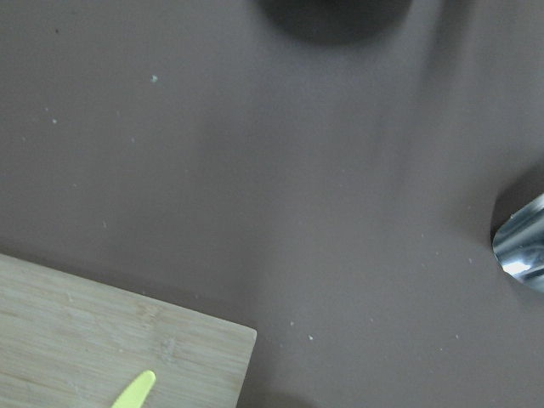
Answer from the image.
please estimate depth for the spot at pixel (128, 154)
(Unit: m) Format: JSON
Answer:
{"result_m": 0.323}
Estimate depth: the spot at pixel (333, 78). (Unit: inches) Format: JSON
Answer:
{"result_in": 12.5}
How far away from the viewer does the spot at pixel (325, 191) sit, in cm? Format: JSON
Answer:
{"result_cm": 32.0}
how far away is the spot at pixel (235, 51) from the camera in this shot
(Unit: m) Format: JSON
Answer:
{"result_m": 0.319}
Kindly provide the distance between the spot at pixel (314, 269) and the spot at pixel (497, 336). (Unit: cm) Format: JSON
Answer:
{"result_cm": 15.9}
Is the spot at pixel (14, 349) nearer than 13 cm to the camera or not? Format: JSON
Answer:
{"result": false}
